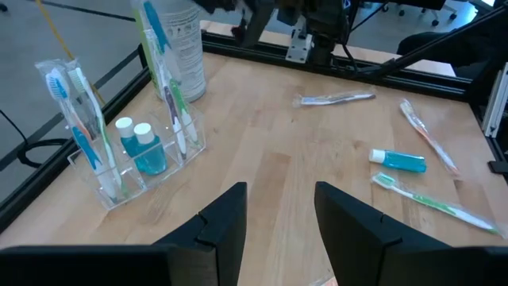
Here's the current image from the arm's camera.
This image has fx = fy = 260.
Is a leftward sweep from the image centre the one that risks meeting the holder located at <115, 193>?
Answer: yes
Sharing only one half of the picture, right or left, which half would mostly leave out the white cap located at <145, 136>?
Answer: right
